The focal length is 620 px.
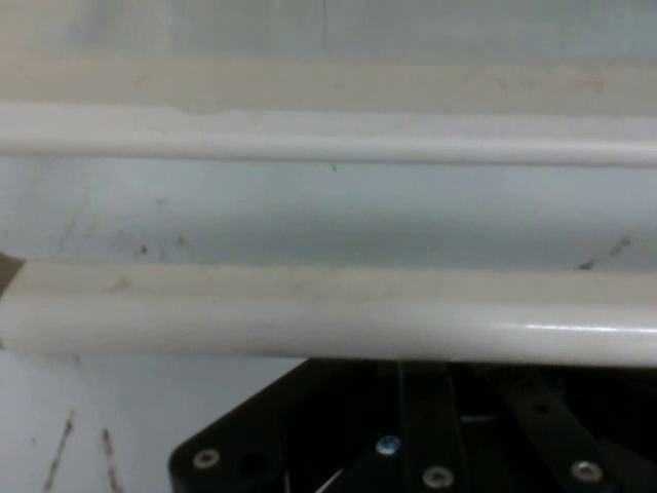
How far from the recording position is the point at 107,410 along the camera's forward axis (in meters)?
0.241

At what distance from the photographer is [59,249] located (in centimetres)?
30.2

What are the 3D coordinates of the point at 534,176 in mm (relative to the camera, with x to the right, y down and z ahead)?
(93, -32, 283)

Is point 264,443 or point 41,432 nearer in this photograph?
point 264,443

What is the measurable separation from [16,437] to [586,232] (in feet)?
0.807

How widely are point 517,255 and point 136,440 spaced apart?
0.175 metres

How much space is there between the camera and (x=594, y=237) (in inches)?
10.56

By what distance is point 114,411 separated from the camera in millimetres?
240

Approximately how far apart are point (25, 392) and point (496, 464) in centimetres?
20.4

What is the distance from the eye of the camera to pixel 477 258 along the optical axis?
0.277m

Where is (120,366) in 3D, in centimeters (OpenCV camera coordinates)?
(-8.3, 4.8, 24.7)

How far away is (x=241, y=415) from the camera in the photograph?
0.120 metres

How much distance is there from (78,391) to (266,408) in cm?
15.2

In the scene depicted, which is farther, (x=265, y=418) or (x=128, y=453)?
(x=128, y=453)

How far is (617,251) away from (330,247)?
0.401 feet

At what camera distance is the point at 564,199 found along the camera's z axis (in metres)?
0.275

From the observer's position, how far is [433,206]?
286 mm

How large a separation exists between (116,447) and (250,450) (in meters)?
0.149

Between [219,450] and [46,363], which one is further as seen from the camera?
[46,363]

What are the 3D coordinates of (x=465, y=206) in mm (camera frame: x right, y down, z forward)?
(62, -18, 285)

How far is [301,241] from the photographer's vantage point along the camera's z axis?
288mm
